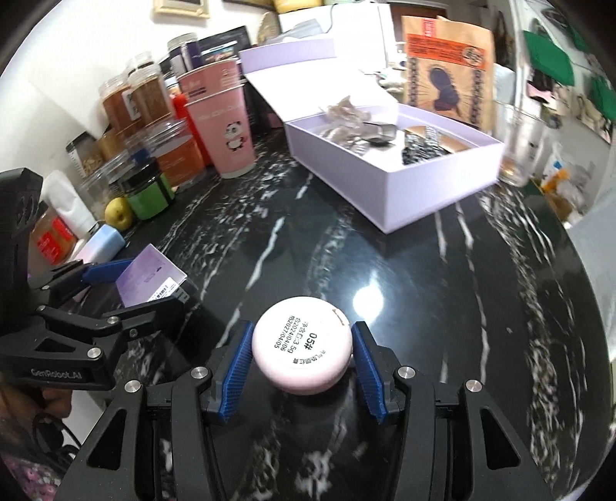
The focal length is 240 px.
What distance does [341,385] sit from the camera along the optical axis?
0.411 ft

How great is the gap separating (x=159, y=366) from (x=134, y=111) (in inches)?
15.26

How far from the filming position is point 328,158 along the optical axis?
0.239 m

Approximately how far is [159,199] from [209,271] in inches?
7.26

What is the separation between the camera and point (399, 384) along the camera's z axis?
0.070 metres

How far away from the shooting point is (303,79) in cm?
35.0

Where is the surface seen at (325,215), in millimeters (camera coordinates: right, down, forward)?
(22, -47, 231)

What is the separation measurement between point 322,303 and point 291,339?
0.024 m

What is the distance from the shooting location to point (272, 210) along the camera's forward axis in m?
0.253

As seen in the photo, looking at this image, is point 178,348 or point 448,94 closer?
point 178,348

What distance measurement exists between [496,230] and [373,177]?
14.3 cm

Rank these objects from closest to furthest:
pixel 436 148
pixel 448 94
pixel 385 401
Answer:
pixel 385 401
pixel 436 148
pixel 448 94

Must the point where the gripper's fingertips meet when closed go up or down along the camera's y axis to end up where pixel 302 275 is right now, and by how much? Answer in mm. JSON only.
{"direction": "up", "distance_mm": 27}

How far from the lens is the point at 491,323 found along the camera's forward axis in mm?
126

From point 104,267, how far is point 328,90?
1.381 ft

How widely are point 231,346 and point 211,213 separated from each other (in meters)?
0.225

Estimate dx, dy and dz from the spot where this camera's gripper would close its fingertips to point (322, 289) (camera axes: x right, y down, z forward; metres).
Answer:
(0.013, -0.017, 0.045)

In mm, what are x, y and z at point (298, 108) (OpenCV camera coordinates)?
(-7, -242, 316)

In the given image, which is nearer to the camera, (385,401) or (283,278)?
(385,401)

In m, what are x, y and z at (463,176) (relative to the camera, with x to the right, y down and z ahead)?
(0.171, -0.092, 0.198)

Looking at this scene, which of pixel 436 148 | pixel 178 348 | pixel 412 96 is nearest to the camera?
pixel 178 348

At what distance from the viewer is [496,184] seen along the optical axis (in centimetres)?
23.0

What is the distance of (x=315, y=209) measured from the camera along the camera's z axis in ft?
0.790

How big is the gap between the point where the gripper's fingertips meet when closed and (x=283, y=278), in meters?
0.065

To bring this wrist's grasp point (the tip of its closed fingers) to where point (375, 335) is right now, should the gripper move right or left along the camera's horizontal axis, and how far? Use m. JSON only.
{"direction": "right", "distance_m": 0.045}

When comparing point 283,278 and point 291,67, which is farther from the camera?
point 291,67

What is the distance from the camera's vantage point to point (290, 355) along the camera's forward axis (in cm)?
10.0
